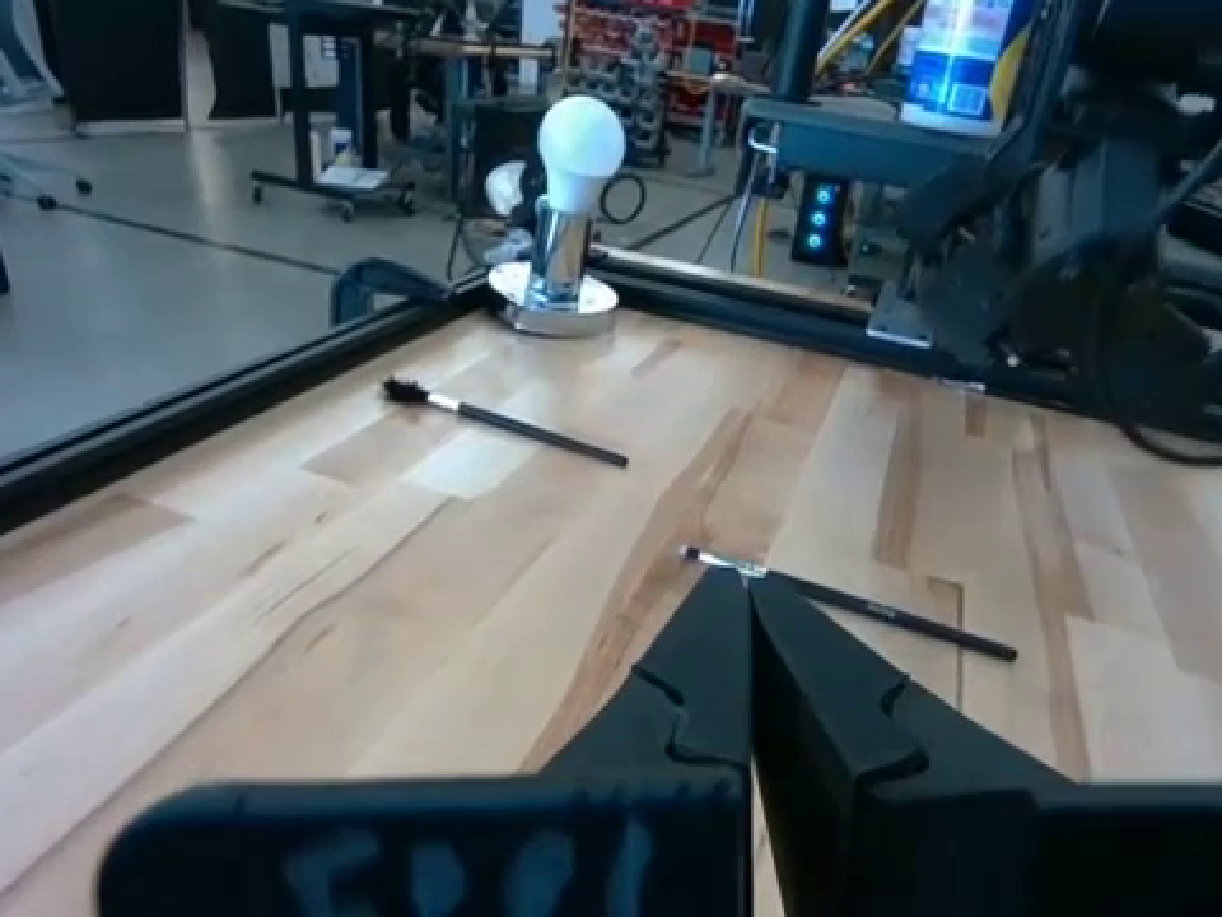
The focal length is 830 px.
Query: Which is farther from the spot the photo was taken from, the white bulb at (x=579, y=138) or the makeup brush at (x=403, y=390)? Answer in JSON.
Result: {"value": "white bulb"}
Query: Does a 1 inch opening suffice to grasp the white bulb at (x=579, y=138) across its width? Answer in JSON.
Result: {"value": false}
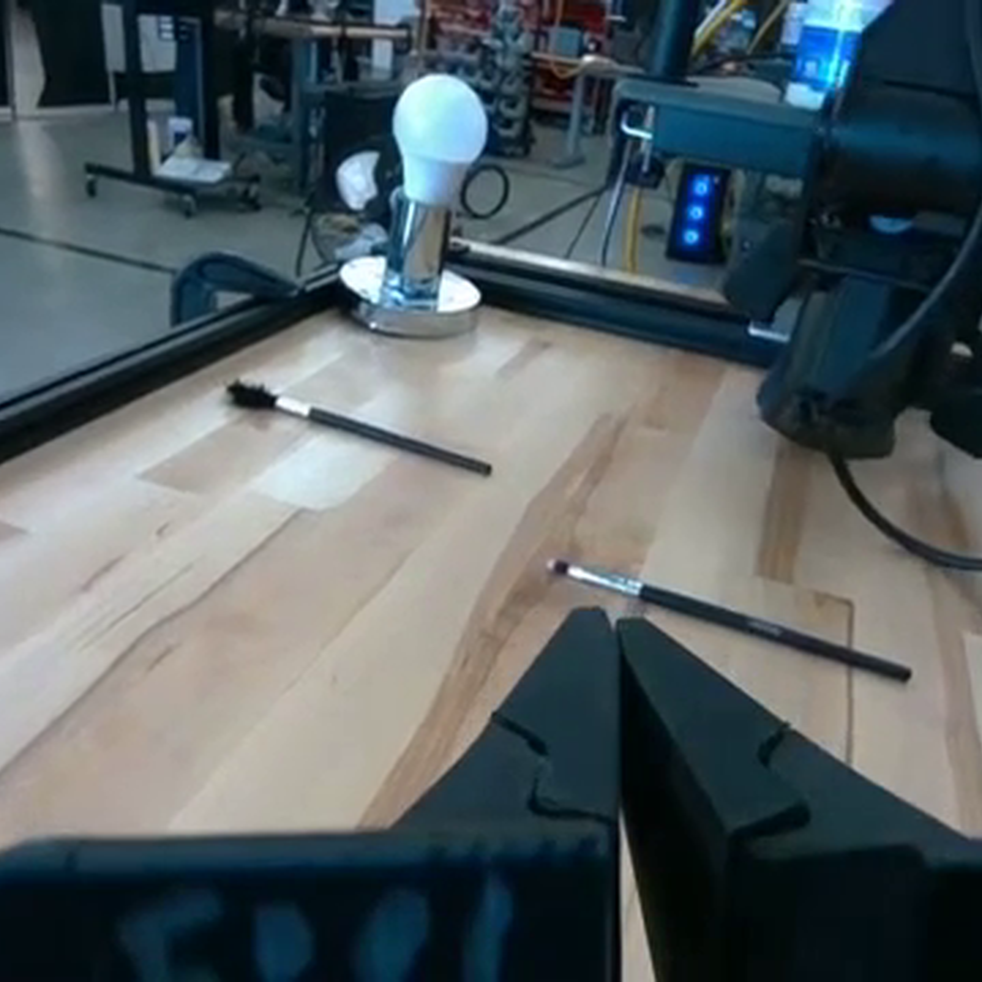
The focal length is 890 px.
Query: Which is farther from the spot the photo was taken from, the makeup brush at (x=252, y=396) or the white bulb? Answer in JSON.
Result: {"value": "white bulb"}
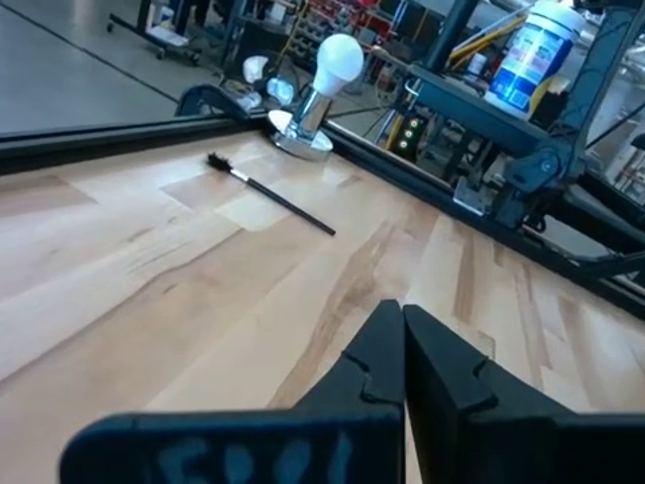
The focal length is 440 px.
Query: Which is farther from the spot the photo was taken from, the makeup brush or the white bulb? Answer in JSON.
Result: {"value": "white bulb"}
